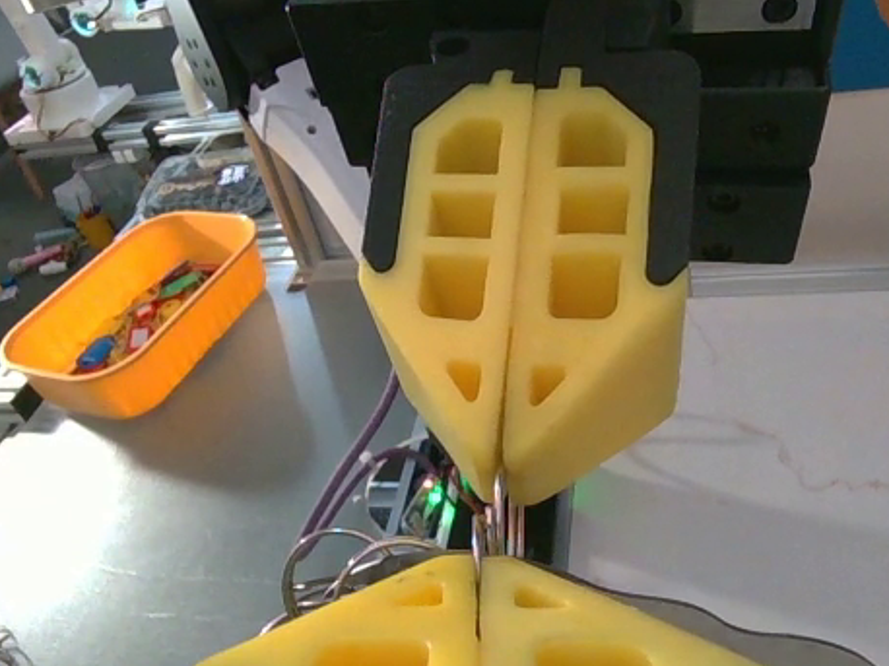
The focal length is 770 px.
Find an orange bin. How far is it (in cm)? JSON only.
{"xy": [41, 346], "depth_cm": 70.2}
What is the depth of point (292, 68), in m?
0.45
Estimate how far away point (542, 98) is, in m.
0.12
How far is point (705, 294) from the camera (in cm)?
66.2
